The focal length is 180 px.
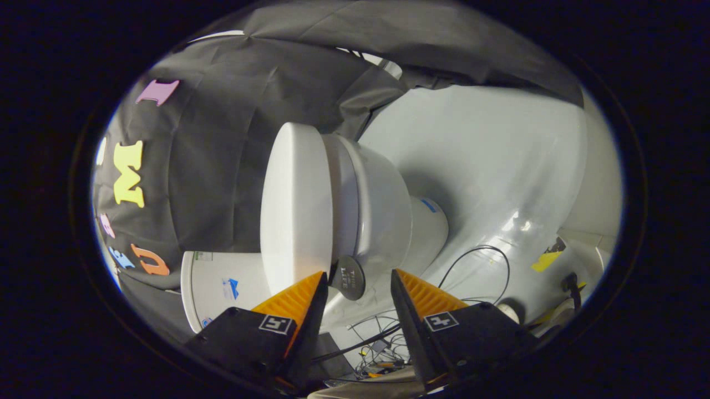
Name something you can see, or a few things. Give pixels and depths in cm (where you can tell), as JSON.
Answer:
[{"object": "toilet lid", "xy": [297, 205]}, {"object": "white tank", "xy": [222, 282], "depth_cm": 34.7}, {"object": "white pedestal", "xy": [430, 227]}, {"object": "seat", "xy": [345, 194]}, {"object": "bowl", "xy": [383, 205]}, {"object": "pale grey floor", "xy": [499, 155], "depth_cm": 36.7}]

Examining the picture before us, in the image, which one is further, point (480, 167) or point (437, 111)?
point (437, 111)

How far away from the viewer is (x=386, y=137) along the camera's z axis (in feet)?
2.534

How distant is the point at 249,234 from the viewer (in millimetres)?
1029

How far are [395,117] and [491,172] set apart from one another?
1.756ft

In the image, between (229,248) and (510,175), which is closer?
(510,175)

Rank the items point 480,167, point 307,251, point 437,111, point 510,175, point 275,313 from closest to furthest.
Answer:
point 275,313 < point 307,251 < point 510,175 < point 480,167 < point 437,111

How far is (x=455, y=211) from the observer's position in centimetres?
48.3

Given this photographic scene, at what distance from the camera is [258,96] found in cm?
62.0

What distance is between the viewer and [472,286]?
364 mm

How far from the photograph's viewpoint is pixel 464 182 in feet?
1.528

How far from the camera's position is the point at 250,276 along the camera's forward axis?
0.418 m

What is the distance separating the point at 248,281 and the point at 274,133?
0.812 m

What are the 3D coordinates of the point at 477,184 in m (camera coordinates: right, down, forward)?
(0.337, -0.059, 0.428)

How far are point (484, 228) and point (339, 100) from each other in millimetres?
945

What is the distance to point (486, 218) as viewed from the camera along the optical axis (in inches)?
15.49

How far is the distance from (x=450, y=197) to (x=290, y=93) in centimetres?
89.4

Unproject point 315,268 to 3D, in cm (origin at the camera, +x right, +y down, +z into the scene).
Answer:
(-3.9, 6.6, 14.2)
